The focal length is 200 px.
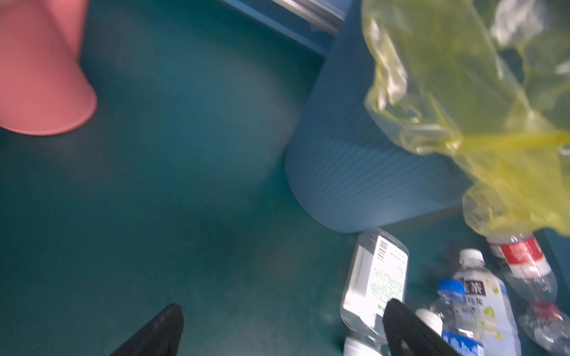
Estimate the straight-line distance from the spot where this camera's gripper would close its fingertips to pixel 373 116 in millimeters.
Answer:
115

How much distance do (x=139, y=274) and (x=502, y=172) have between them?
29.5 centimetres

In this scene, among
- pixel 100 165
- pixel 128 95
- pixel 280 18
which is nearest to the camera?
pixel 100 165

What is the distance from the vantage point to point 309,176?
0.25 m

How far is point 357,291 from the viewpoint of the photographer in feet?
0.82

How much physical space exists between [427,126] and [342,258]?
218 mm

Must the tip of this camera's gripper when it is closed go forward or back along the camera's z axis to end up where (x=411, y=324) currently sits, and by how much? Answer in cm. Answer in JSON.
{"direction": "back", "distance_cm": 1.9}

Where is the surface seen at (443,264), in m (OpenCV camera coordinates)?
(0.294, 0.115, 0.360)

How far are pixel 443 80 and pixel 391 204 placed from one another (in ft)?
0.41

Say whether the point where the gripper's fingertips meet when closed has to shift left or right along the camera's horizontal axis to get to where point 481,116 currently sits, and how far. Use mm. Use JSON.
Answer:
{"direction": "right", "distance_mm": 95}

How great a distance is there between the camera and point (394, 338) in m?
0.08

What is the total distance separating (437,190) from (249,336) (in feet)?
0.74

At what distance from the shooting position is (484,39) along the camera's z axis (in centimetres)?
8.3

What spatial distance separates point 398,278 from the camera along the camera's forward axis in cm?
26.3

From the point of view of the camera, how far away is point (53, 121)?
8.20 inches

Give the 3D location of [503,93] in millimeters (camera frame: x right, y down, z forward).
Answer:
(94, -41, 85)

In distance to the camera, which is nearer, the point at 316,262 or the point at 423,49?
the point at 423,49

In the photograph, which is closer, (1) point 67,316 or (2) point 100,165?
(1) point 67,316

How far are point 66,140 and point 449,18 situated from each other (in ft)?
1.13

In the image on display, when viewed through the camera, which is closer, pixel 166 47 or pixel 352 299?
pixel 352 299

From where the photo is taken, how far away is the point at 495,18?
8.2cm

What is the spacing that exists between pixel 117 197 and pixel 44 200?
0.198 feet

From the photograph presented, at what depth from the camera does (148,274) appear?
0.21 m

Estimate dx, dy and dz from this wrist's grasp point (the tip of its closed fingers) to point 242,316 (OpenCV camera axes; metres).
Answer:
(-0.042, 0.074, 0.127)

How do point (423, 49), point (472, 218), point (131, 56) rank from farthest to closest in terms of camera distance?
point (131, 56) → point (472, 218) → point (423, 49)

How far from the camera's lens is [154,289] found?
0.20 m

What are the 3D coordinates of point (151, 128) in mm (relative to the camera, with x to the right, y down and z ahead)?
(-171, -83, 263)
